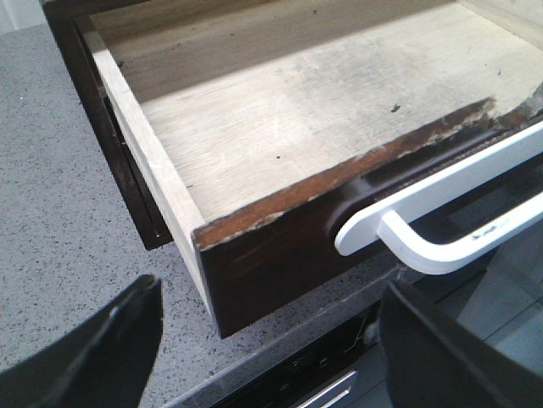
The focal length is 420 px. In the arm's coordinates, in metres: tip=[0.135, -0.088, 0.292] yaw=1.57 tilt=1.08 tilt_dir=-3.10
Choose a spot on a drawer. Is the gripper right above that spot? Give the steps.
Drawer: at (280, 256)
Where the gripper would land: (279, 397)
Gap right in the image ≈ 0.002 m
Gap up in the image ≈ 0.035 m
Image right, in the arm's axes = (cos(yaw), sin(yaw)) = (cos(1.57), sin(1.57)) = (0.001, 1.000)
Image up, in the arm's axes = (-sin(yaw), cos(yaw)) = (-1.000, 0.001)
Move = gap right × image right + gap up × image up = 0.002 × (0.001, 1.000) + 0.035 × (-1.000, 0.001) = (-0.035, 0.002) m
Target = tip + move = (0.135, -0.088) + (-0.035, 0.002) = (0.100, -0.086) m
Length of the move = √((-0.035)² + 0.002²) = 0.035 m
Lined up (within 0.02 m)? 0.035 ≥ 0.02, so no
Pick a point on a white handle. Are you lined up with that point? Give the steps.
White handle: at (446, 254)
Where the gripper would land: (279, 397)
Gap right in the image ≈ 0.066 m
Gap up in the image ≈ 0.036 m
Image right, in the arm's axes = (cos(yaw), sin(yaw)) = (cos(1.57), sin(1.57)) = (0.001, 1.000)
Image up, in the arm's axes = (-sin(yaw), cos(yaw)) = (-1.000, 0.001)
Move = gap right × image right + gap up × image up = 0.066 × (0.001, 1.000) + 0.036 × (-1.000, 0.001) = (-0.036, 0.066) m
Target = tip + move = (0.135, -0.088) + (-0.036, 0.066) = (0.099, -0.022) m
Length of the move = √((-0.036)² + 0.066²) = 0.075 m
Lined up (within 0.02 m)? 0.075 ≥ 0.02, so no
